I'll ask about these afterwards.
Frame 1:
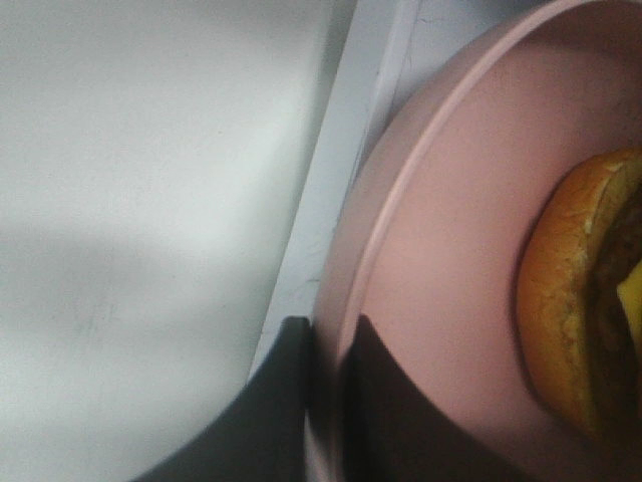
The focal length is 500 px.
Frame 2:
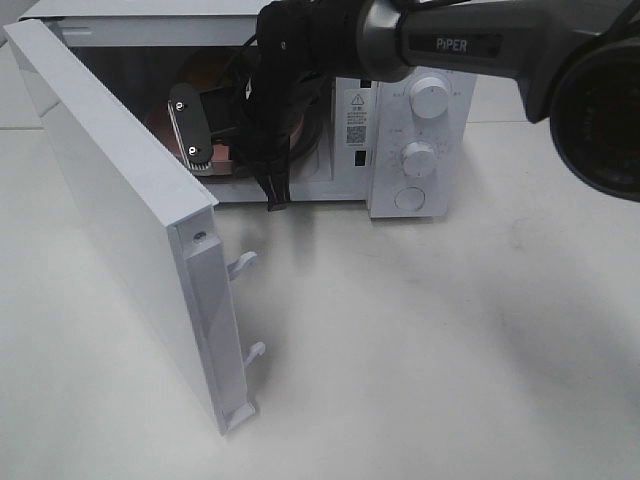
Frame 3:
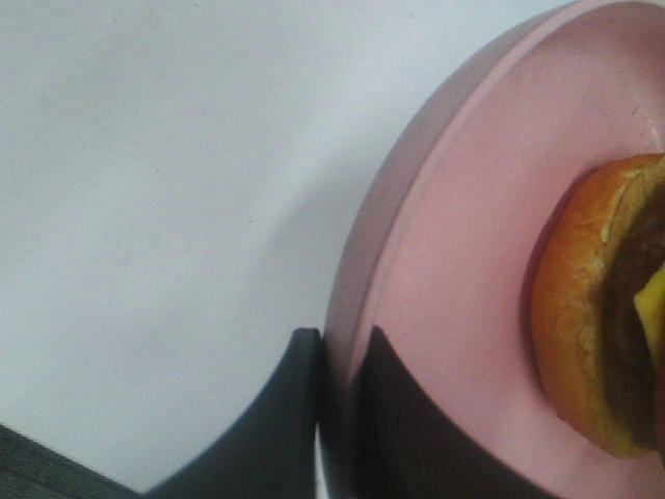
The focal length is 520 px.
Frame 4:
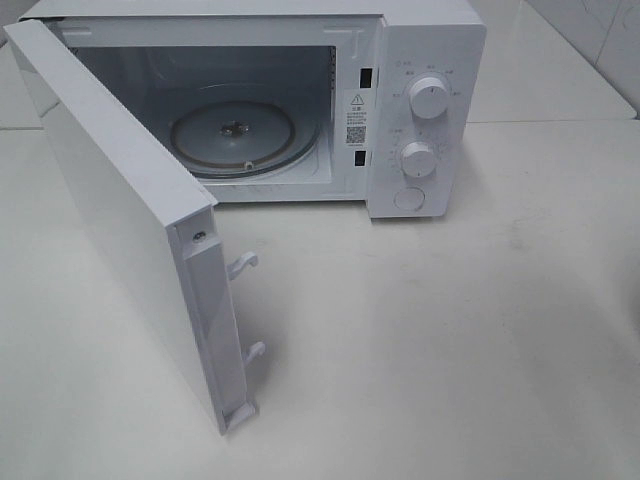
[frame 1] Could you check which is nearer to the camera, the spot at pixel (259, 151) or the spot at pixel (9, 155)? spot at pixel (9, 155)
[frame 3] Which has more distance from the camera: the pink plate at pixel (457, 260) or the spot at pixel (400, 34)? spot at pixel (400, 34)
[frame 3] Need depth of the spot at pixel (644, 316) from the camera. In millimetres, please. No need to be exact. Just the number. 138
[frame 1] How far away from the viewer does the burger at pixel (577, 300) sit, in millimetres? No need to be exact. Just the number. 162
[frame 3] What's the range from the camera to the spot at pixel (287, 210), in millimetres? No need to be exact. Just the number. 300
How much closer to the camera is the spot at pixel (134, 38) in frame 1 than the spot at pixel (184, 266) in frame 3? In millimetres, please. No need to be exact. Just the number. 93
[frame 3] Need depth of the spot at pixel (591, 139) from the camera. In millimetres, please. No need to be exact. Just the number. 177
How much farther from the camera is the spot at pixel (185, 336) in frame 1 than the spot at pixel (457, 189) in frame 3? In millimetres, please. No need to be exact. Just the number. 44
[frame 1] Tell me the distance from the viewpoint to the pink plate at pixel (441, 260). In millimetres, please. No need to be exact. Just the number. 164
